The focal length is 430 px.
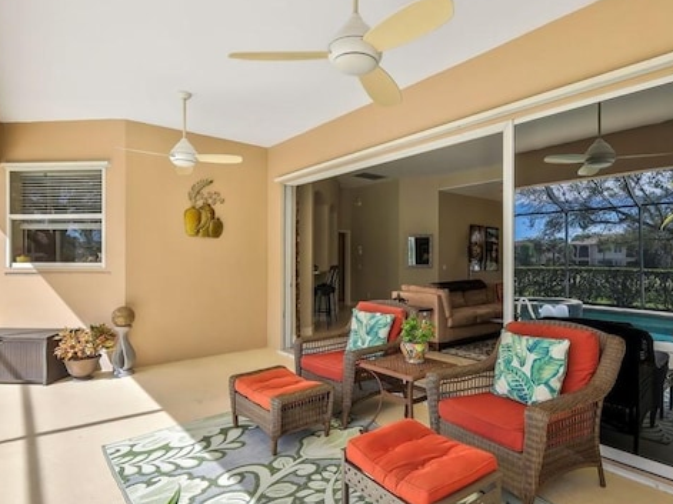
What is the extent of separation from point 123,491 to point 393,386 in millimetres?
2026

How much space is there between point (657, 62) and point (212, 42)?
3002mm

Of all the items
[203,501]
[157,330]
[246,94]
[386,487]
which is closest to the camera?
[386,487]

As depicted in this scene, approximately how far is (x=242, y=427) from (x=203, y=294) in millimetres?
2734

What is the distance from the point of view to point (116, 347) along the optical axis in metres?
4.99

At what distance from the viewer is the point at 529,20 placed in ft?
9.90

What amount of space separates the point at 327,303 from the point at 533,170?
6.39 metres

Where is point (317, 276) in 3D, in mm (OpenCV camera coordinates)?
(-376, 509, 9011)

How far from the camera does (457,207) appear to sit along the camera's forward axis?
9121mm

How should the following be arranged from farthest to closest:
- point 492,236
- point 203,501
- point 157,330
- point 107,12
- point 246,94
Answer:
point 492,236 → point 157,330 → point 246,94 → point 107,12 → point 203,501

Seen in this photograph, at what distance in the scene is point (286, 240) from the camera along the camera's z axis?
20.0ft

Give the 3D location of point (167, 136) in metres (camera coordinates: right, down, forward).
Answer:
(-2.10, -1.44, 5.54)

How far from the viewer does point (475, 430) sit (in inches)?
96.3

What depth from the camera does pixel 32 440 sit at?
323 centimetres

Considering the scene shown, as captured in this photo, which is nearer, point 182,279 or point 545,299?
point 545,299

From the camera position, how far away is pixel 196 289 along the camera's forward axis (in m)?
5.73

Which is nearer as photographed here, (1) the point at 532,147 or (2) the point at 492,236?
(1) the point at 532,147

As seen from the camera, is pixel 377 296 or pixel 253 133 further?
pixel 377 296

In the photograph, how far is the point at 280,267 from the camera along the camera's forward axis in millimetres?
6106

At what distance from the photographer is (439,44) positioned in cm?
334

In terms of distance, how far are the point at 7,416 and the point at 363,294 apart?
7.24 m

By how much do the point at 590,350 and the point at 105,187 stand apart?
525cm

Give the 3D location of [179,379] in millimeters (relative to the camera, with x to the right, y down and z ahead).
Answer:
(-1700, 1383, 4757)
